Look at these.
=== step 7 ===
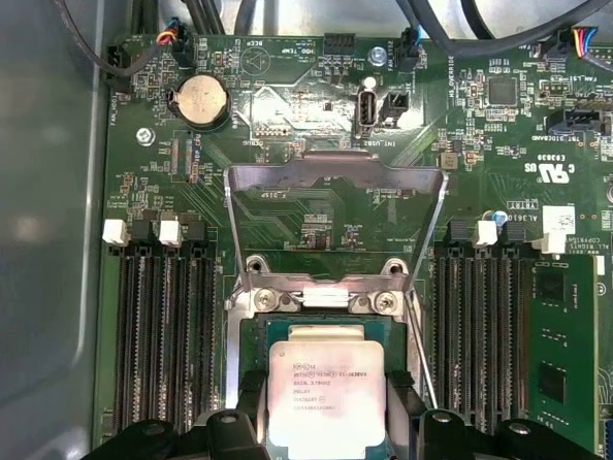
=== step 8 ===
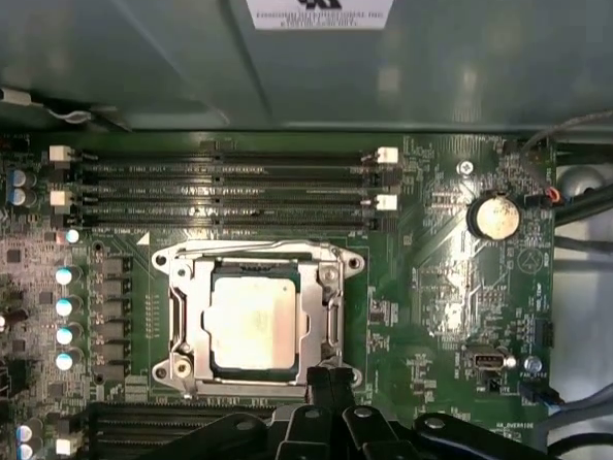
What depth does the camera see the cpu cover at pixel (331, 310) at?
About 19.3 cm.
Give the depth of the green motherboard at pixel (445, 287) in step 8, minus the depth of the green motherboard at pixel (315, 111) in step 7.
3.0 cm.
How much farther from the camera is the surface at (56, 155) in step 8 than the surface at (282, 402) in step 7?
2.8 cm.
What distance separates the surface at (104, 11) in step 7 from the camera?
About 16.4 cm.
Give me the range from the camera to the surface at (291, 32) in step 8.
About 9.7 cm.
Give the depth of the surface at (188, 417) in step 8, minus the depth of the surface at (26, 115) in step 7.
7.7 cm.
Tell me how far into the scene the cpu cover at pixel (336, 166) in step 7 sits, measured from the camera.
About 10.3 cm.
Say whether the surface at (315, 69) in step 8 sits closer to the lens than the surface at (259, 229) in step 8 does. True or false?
True.
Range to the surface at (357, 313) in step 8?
About 19.9 cm.
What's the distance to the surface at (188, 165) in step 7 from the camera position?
About 16.6 cm.
